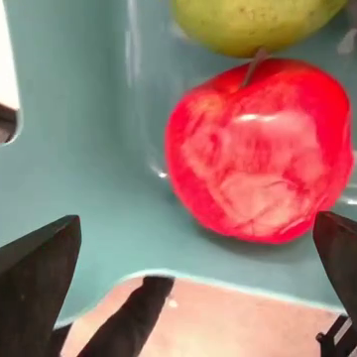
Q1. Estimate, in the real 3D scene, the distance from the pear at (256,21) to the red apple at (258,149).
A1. Around 1.7 inches

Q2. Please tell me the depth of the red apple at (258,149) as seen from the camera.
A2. Around 4.7 inches

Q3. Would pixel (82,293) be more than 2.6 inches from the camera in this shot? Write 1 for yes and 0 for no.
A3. 1

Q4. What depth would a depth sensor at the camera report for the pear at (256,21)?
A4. Around 4.2 inches

